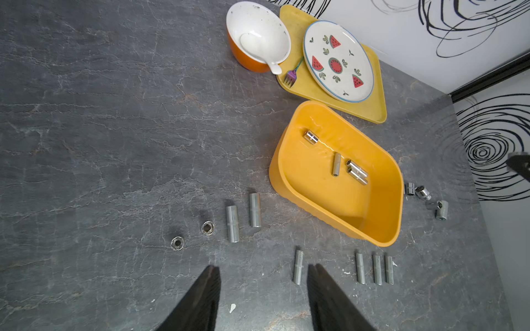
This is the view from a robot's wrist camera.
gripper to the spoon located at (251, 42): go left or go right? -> The answer is left.
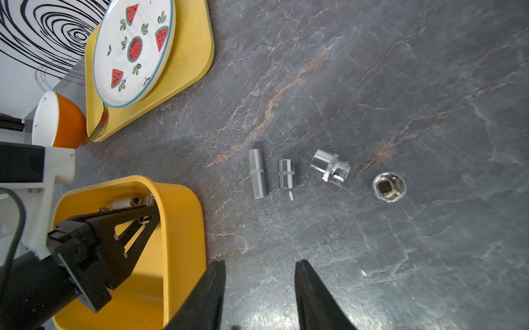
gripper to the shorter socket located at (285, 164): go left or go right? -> The answer is right.
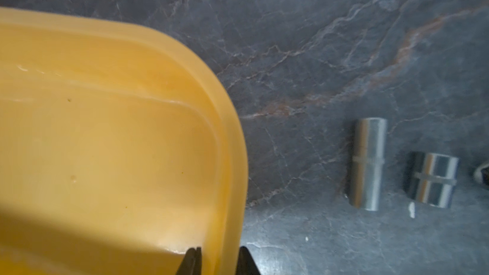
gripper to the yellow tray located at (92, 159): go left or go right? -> The answer is left.
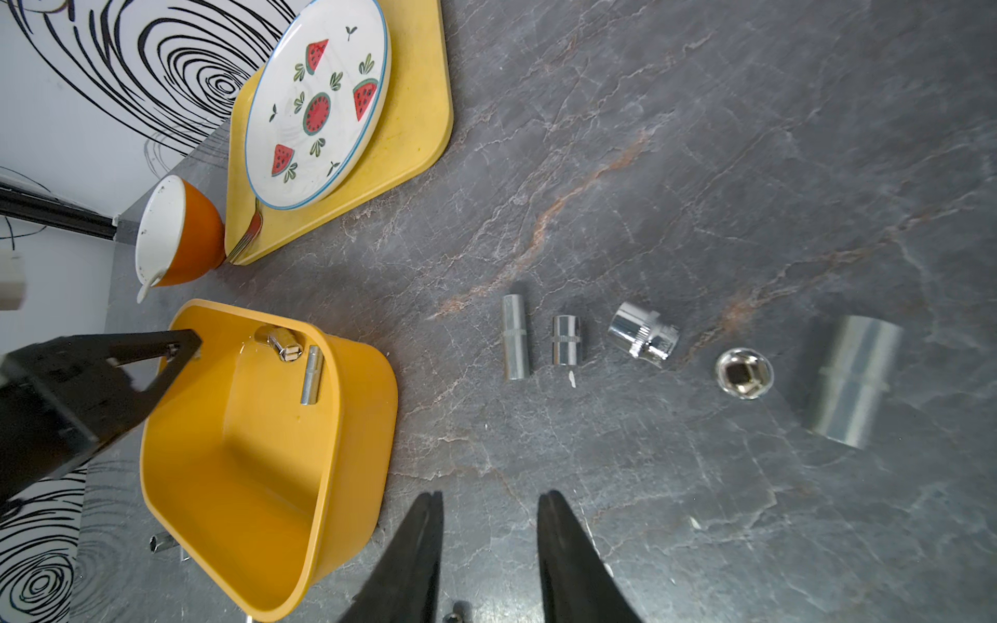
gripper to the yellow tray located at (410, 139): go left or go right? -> The answer is left.
